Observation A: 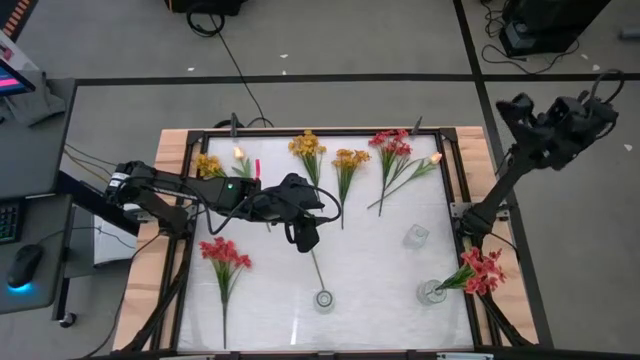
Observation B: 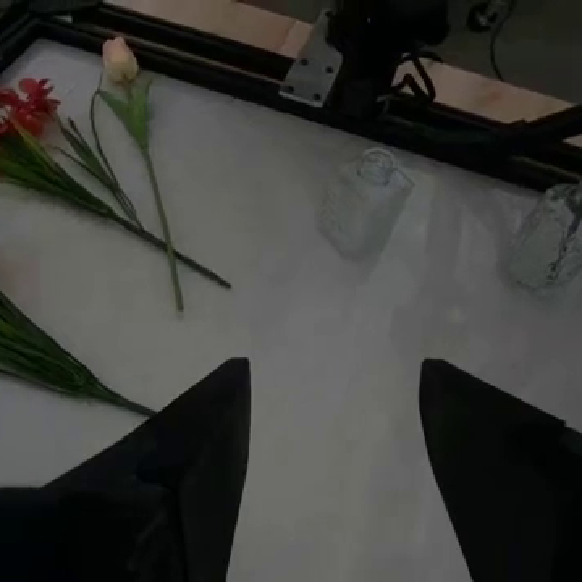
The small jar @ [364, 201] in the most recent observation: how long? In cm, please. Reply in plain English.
My estimate is 10 centimeters.

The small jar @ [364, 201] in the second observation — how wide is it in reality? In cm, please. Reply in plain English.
It measures about 7 centimeters.

